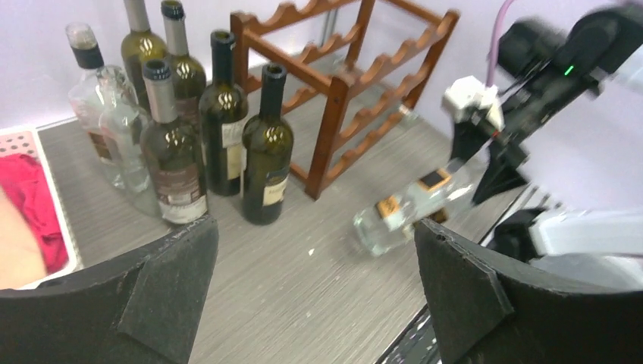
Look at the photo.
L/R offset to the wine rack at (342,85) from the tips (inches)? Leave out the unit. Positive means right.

1.2

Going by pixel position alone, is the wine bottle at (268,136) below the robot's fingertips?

no

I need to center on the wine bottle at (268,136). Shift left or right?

left

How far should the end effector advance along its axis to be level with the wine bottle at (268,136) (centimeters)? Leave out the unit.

24.6

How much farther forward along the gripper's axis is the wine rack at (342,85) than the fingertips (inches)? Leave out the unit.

12.0

